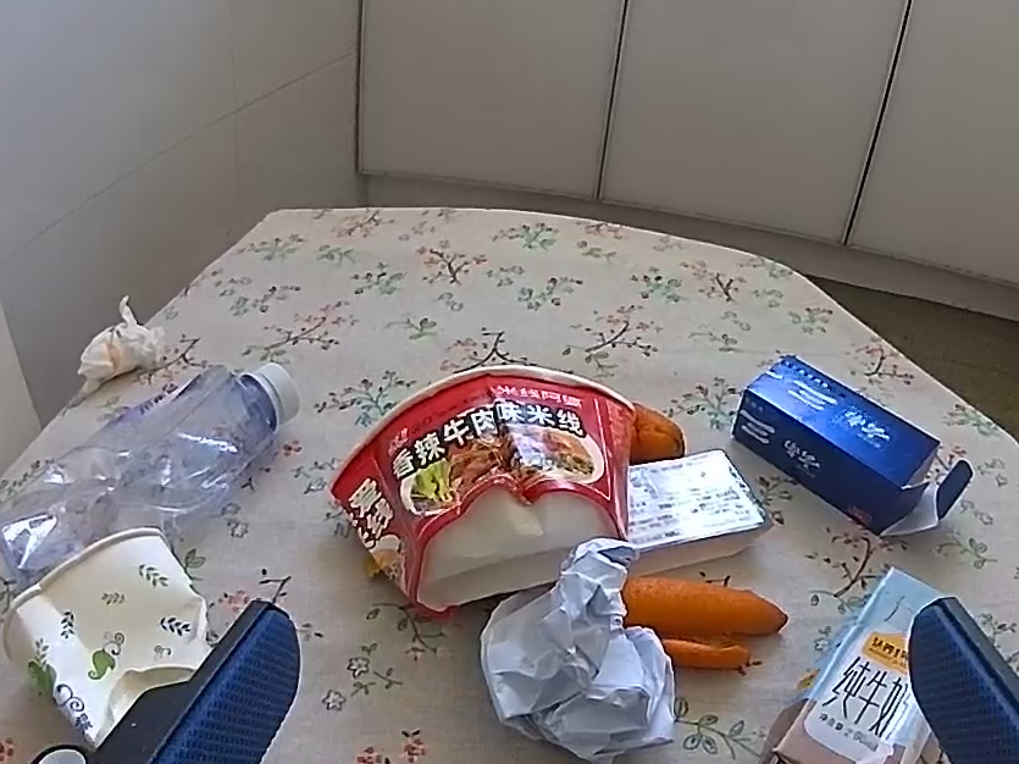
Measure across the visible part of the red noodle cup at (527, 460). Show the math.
True size ≈ 13.5 cm
Opposite edges: (371, 557), (625, 400)
Apparent size = sqrt((625 - 371)^2 + (557 - 400)^2) = 299 px
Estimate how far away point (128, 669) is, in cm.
22.9
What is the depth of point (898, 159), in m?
1.059
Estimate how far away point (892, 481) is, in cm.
35.8
